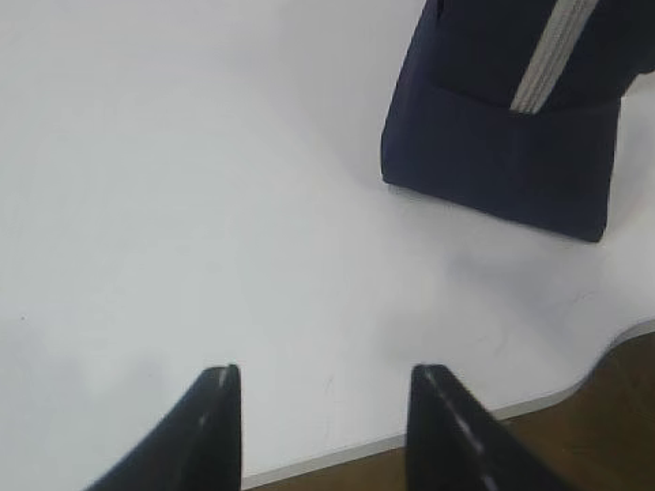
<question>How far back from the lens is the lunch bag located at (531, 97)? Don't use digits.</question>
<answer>thirty-two centimetres</answer>
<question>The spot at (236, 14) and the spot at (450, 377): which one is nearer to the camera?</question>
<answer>the spot at (450, 377)</answer>
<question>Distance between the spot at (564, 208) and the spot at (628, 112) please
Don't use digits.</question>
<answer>twelve centimetres</answer>
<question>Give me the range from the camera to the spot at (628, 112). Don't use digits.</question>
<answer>forty-six centimetres</answer>
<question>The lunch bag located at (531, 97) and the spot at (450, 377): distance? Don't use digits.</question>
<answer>twenty-four centimetres</answer>
